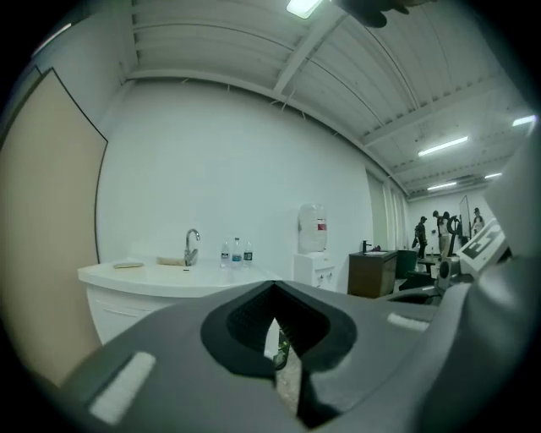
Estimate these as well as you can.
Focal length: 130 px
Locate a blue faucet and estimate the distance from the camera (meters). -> I can't spot any blue faucet.
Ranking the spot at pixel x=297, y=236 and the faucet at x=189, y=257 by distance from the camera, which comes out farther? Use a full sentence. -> Of the spot at pixel x=297, y=236 and the faucet at x=189, y=257, the one with the larger depth is the spot at pixel x=297, y=236.
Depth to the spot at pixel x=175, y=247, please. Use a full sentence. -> The depth of the spot at pixel x=175, y=247 is 0.829 meters.
